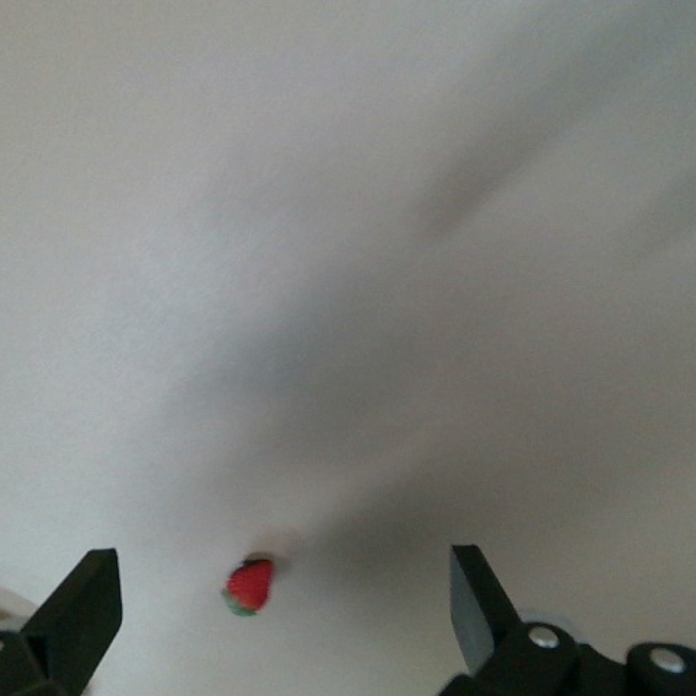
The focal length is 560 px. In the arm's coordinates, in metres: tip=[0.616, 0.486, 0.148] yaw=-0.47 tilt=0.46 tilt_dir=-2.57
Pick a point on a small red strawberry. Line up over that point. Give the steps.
Small red strawberry: at (247, 590)
Going straight down, the gripper lands at: (365, 337)
Error right in the picture ≈ -0.067 m
Error up in the picture ≈ -0.181 m
Picture right, in the arm's axes = (cos(yaw), sin(yaw)) = (cos(-0.47), sin(-0.47)) = (0.892, -0.453)
Picture up, in the arm's axes = (-sin(yaw), cos(yaw)) = (0.453, 0.892)
Move = error right · picture right + error up · picture up = -0.067 · (0.892, -0.453) + (-0.181) · (0.453, 0.892) = (-0.142, -0.131) m
Goal = tip + move = (0.616, 0.486) + (-0.142, -0.131) = (0.474, 0.355) m
Length of the move = √((-0.142)² + (-0.131)²) = 0.193 m
Lined up before the move (within 0.02 m)? 0.193 ≥ 0.02, so no
